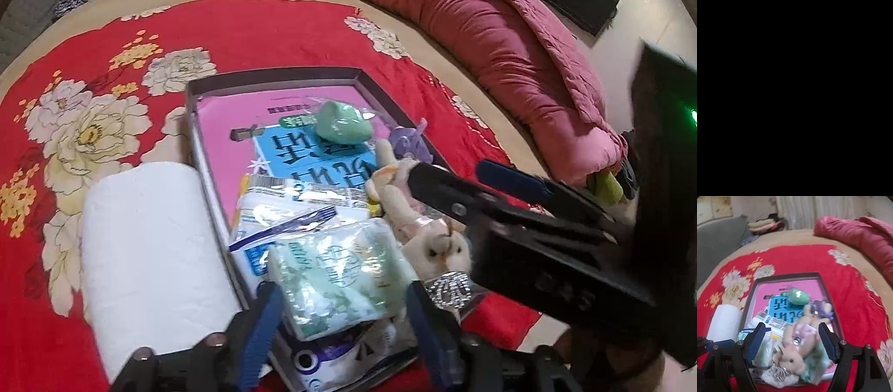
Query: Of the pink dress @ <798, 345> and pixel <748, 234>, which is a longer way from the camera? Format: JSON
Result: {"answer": "pixel <748, 234>"}
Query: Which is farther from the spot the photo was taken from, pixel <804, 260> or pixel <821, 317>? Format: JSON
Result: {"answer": "pixel <804, 260>"}
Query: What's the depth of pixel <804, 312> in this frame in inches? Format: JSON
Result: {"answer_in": 8.2}
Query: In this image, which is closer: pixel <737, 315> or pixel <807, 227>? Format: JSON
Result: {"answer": "pixel <737, 315>"}
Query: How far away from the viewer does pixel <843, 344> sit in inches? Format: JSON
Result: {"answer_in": 2.6}
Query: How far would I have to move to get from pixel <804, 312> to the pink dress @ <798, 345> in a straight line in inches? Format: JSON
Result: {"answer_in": 3.6}
